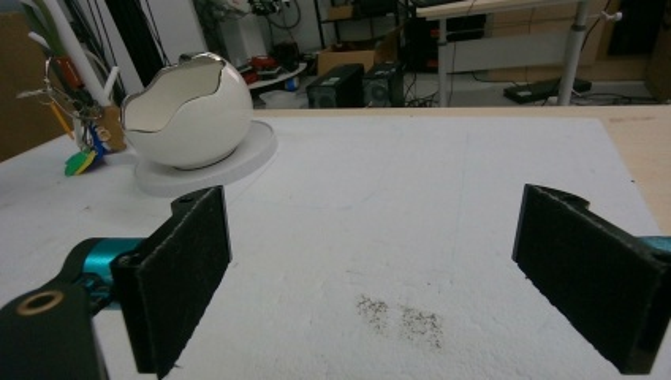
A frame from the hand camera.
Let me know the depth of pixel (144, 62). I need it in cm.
Roughly 135.1 centimetres from the viewpoint.
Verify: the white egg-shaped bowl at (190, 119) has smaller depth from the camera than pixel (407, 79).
Yes.
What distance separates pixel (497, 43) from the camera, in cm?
It's about 166.3 centimetres away.
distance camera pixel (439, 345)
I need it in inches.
Pixel (439, 345) sits about 7.0 inches away.
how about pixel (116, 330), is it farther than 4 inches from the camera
Yes.
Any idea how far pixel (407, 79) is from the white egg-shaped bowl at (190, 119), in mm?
The distance is about 2442 millimetres.
